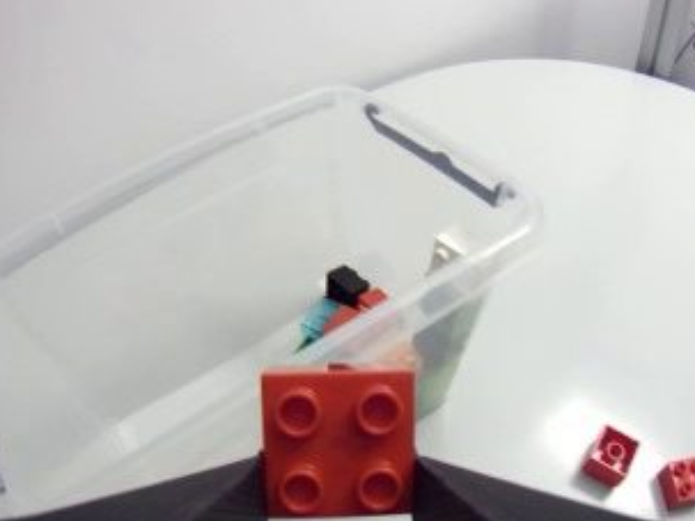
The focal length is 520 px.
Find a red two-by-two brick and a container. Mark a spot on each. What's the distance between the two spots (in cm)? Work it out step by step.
Red two-by-two brick: at (340, 441), depth ≈ 10.4 cm
Container: at (200, 301), depth ≈ 36.2 cm
Gap in the image plane ≈ 10.8 cm
Depth gap = 36.2 - 10.4 = 25.8 cm
Straight-line distance = √(gap in the image plane² + depth gap²) = √(10.8² + 25.8²) = 28.0 cm
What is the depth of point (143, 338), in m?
0.35
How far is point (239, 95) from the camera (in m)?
0.58
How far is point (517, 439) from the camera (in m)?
0.35
